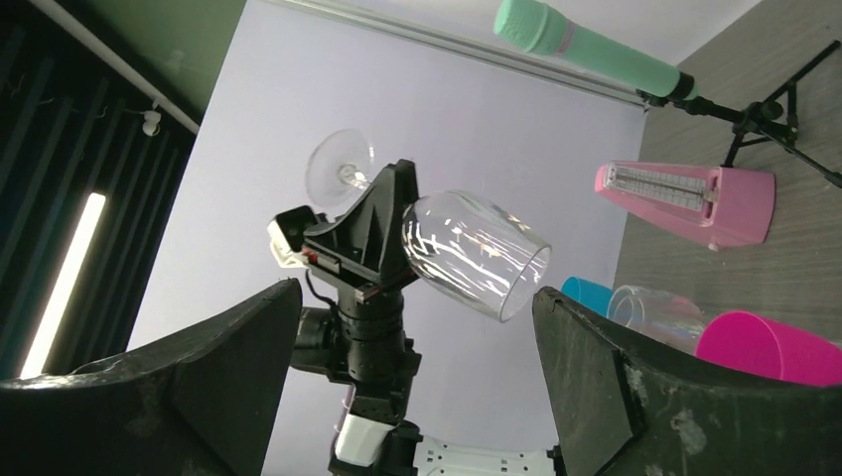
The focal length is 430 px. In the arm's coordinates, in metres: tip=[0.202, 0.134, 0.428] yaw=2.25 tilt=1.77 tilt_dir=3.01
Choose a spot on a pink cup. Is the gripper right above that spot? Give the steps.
Pink cup: at (750, 344)
Where the gripper would land: right of the picture
Offset right in the picture ~ 0.000 m
Offset up in the picture ~ 0.191 m
Picture right, in the arm's axes = (cos(yaw), sin(yaw)) = (cos(2.25), sin(2.25)) = (-0.628, 0.778)
Picture up, in the arm's axes = (-sin(yaw), cos(yaw)) = (-0.778, -0.628)
Move = offset right * picture right + offset up * picture up = 0.000 * (-0.628, 0.778) + 0.191 * (-0.778, -0.628) = (-0.149, -0.120) m
Target = tip + move = (0.202, 0.134) + (-0.149, -0.120) = (0.053, 0.014) m
Distance to move = sqrt((-0.149)**2 + (-0.120)**2) = 0.191 m
Lined up (within 0.02 m)? 0.191 >= 0.02, so no
